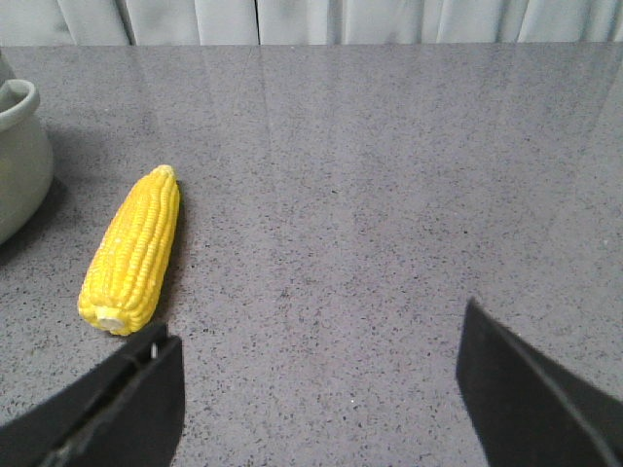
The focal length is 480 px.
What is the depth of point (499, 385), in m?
0.09
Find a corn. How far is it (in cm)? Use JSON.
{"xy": [120, 292], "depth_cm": 32.1}
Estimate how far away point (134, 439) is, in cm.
9.0
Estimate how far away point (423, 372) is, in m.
0.32
